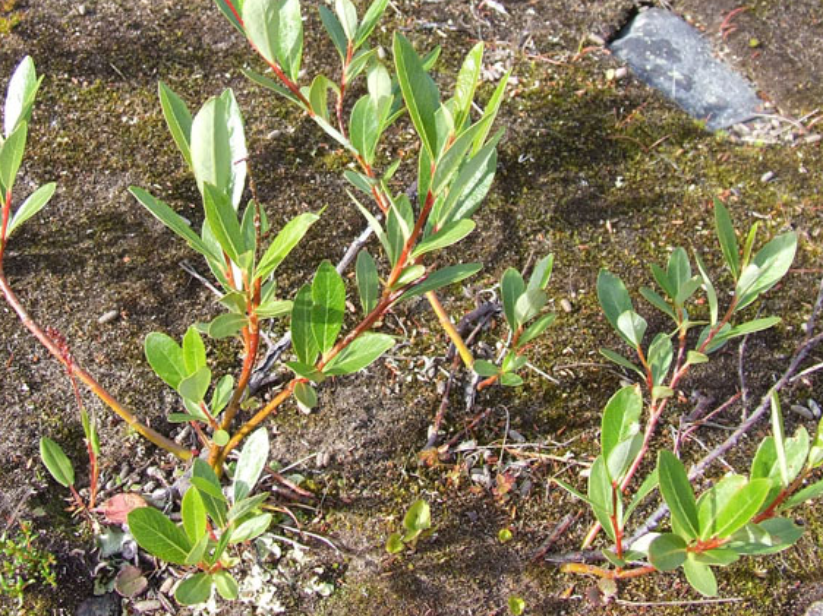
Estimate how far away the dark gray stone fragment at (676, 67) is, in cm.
78.6
